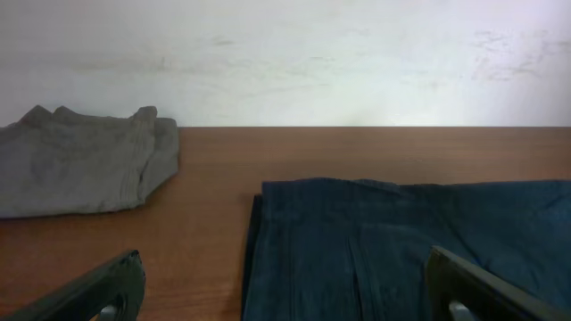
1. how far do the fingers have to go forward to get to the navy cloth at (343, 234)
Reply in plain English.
20.5 centimetres ahead.
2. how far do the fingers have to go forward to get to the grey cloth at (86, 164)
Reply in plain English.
29.8 centimetres ahead.
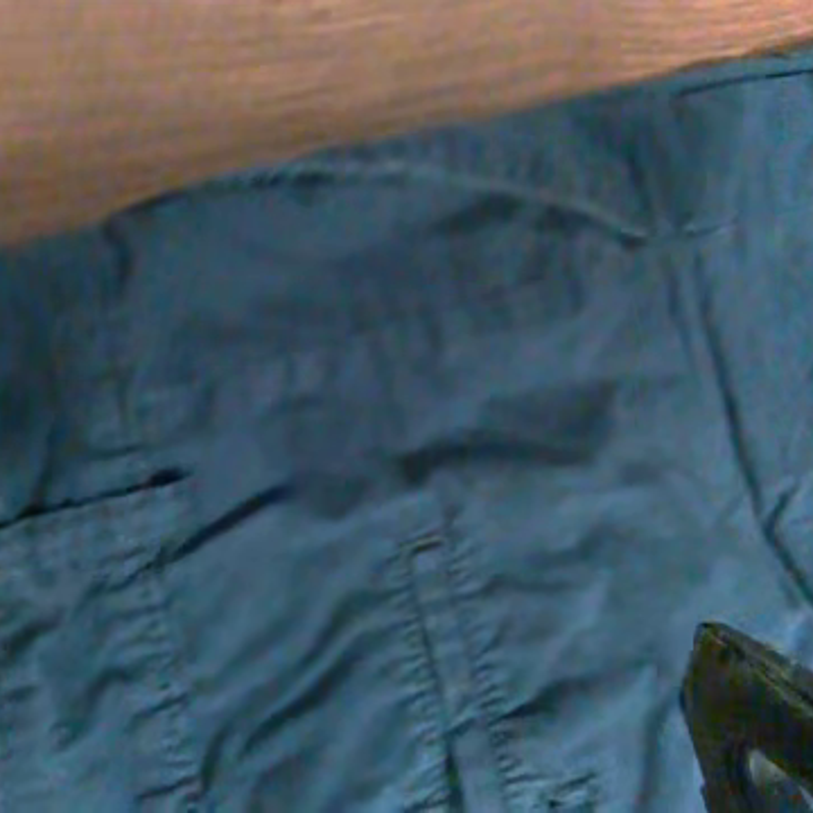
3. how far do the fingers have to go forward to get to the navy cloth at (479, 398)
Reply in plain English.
12.4 centimetres ahead.
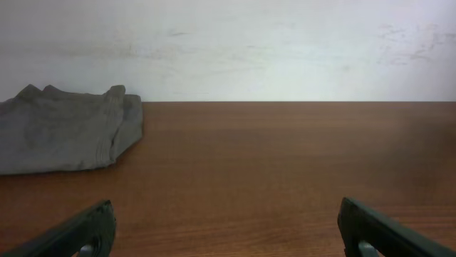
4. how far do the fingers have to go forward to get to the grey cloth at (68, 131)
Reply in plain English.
30.0 centimetres ahead.
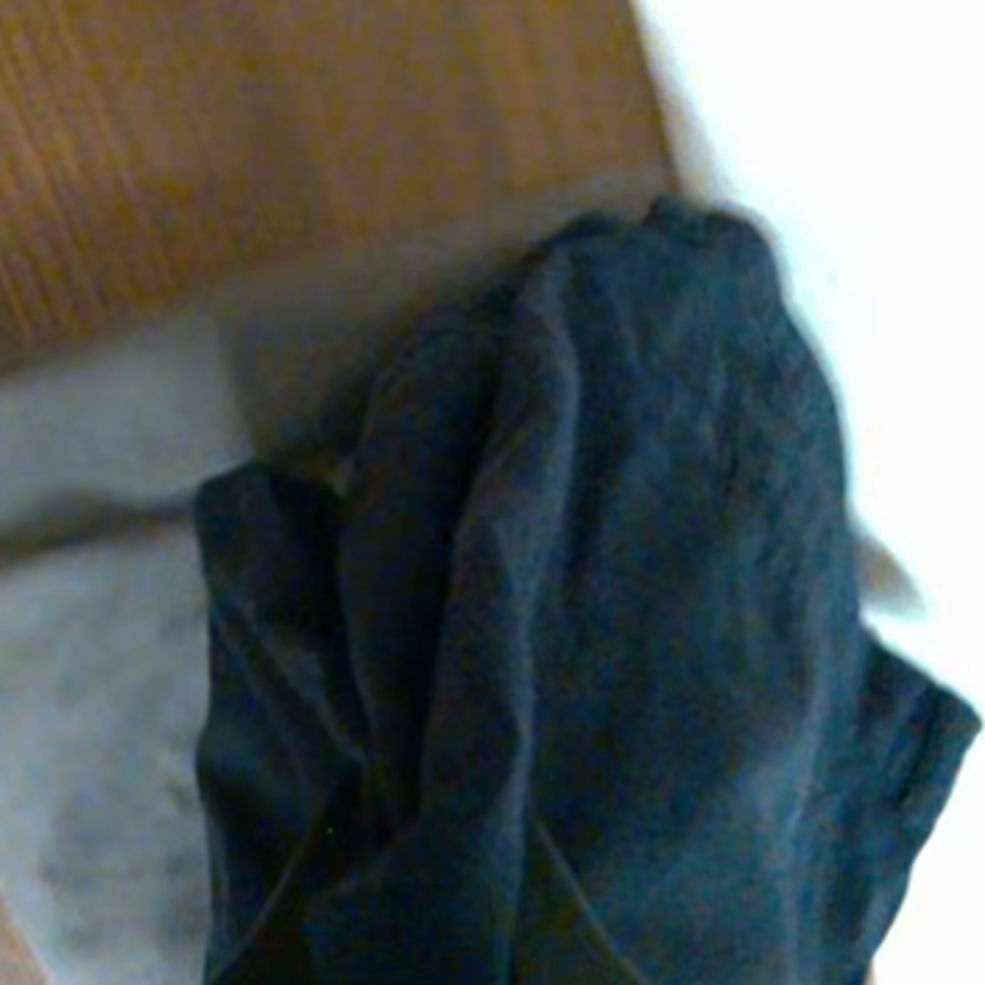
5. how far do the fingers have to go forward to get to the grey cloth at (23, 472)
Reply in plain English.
10.4 centimetres ahead.
